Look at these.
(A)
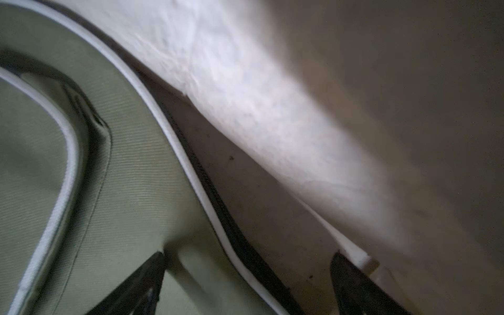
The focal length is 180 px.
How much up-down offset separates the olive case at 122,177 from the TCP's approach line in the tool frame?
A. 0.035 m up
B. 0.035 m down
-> A. 0.035 m up
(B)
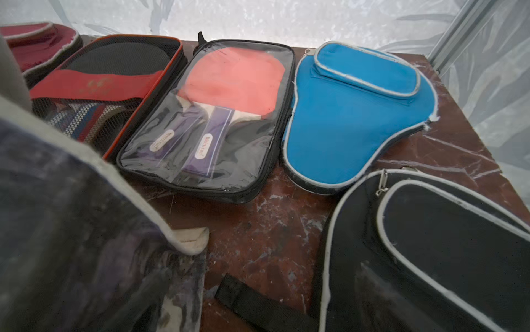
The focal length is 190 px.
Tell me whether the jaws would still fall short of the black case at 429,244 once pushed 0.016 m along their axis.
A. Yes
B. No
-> A. Yes
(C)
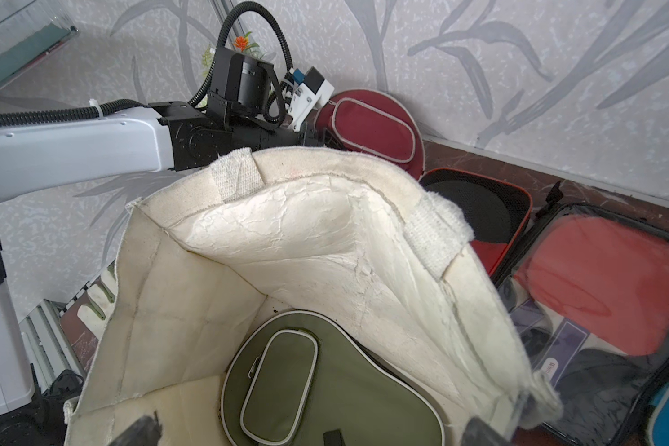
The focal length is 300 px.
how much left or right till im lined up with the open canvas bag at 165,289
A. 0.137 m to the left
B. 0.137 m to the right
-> A. 0.137 m to the left
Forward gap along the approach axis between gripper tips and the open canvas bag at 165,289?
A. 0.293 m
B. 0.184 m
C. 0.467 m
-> B. 0.184 m
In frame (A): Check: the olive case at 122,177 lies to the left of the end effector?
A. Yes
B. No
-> A. Yes
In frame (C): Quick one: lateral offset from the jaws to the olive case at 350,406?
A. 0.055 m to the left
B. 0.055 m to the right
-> B. 0.055 m to the right
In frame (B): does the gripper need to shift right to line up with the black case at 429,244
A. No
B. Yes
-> B. Yes
